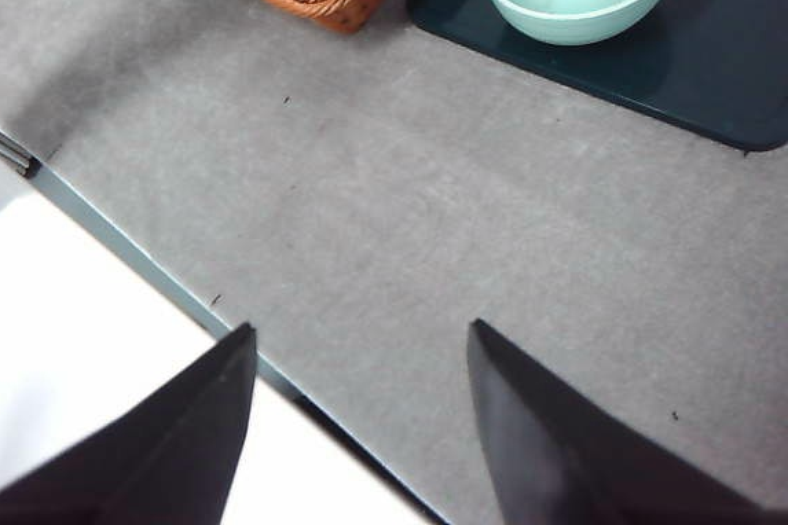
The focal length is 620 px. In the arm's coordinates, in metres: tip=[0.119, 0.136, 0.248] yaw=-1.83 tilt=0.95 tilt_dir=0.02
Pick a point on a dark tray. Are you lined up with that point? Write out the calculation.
Dark tray: at (700, 65)
Where the gripper would land, going straight down: (521, 470)
Error right in the image ~ 0.132 m
Error up in the image ~ 0.218 m
Image right, in the arm's axes = (cos(yaw), sin(yaw)) = (cos(-1.83), sin(-1.83)) = (-0.256, -0.967)
Image up, in the arm's axes = (-sin(yaw), cos(yaw)) = (0.967, -0.256)
Move = error right * image right + error up * image up = 0.132 * (-0.256, -0.967) + 0.218 * (0.967, -0.256) = (0.177, -0.183) m
New position = tip + move = (0.119, 0.136) + (0.177, -0.183) = (0.296, -0.047) m
Distance to move = sqrt(0.177**2 + (-0.183)**2) = 0.255 m
Lined up (within 0.02 m)? 0.255 >= 0.02, so no
